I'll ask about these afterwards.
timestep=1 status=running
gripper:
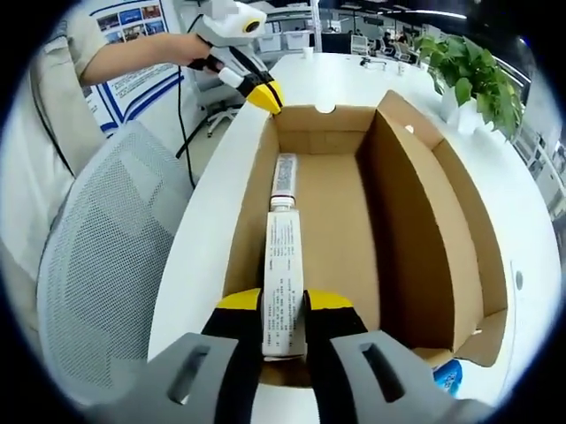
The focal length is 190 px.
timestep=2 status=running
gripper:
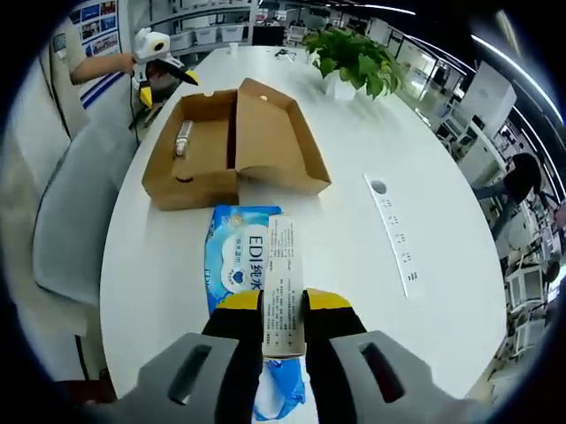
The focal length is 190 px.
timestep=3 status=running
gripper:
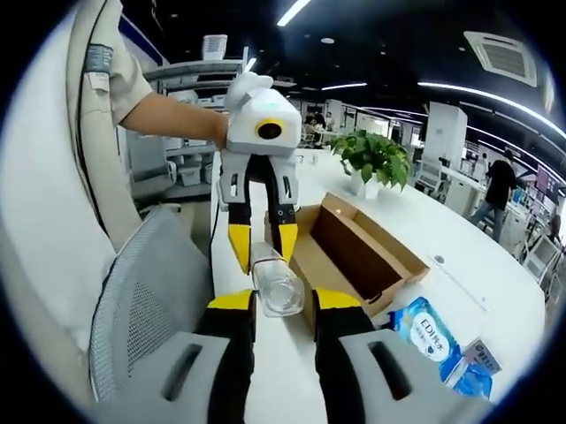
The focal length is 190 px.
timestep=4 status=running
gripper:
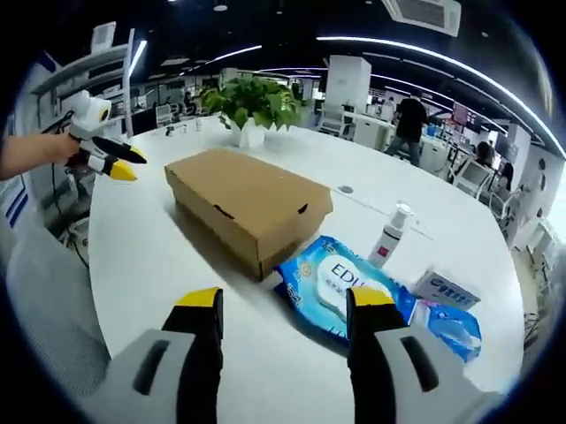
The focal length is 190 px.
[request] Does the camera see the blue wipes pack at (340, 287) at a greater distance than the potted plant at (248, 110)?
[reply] no
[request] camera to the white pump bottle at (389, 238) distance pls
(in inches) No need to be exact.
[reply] 9
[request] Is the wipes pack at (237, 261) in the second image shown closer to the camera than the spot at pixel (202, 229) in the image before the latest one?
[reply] yes
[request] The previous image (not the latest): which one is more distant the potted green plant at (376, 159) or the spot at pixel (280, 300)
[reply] potted green plant at (376, 159)
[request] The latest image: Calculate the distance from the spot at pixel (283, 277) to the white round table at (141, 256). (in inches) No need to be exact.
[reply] 10
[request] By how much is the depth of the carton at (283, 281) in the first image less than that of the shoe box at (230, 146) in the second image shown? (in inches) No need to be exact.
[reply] 11
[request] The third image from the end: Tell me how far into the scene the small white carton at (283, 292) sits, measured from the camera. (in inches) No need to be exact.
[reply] 4
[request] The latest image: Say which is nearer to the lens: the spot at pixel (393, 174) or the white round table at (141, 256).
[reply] white round table at (141, 256)
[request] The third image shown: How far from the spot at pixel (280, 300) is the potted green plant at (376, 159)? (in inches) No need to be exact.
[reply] 28
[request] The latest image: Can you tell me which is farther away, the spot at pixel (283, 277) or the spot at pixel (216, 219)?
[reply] spot at pixel (216, 219)
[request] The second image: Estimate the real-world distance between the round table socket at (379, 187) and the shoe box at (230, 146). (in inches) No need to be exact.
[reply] 14
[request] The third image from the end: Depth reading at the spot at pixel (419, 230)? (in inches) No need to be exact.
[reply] 13
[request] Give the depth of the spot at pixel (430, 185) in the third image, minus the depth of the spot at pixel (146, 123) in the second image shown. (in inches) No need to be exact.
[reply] 35
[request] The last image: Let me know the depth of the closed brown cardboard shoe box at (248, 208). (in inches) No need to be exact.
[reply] 9
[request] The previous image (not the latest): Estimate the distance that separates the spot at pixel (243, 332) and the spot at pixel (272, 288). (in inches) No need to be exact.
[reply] 2
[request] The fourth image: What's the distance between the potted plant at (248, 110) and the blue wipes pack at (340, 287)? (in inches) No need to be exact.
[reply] 24
